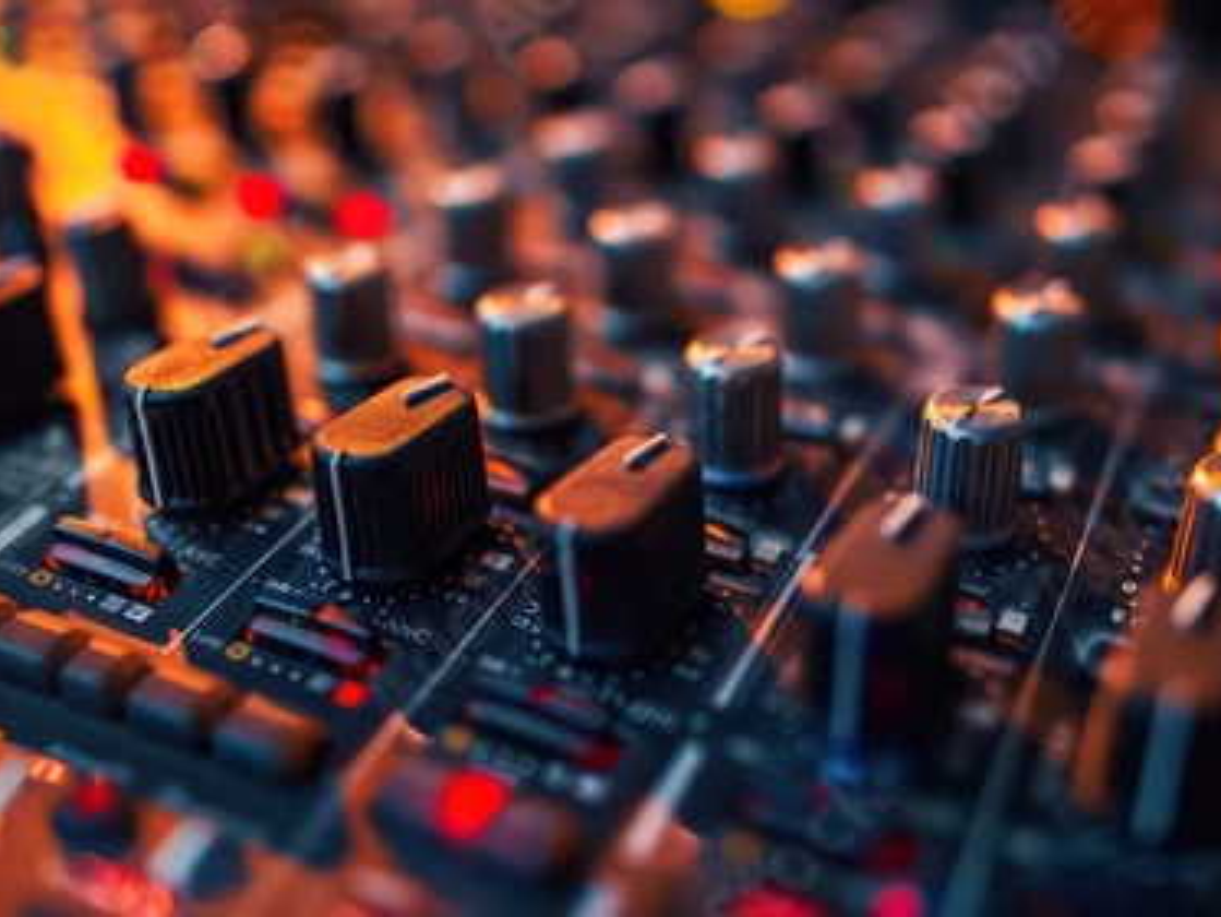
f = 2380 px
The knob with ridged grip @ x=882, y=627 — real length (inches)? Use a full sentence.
In real life, the knob with ridged grip @ x=882, y=627 is about 0.7 inches long.

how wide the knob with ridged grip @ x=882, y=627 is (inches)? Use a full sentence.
Edge to edge, the knob with ridged grip @ x=882, y=627 spans 0.4 inches.

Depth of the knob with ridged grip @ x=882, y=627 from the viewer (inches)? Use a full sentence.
Relative to the camera, the knob with ridged grip @ x=882, y=627 sits at a depth of 6.6 inches.

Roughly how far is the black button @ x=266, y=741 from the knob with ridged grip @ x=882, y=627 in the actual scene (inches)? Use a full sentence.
From the black button @ x=266, y=741 to the knob with ridged grip @ x=882, y=627 it is 1.8 inches.

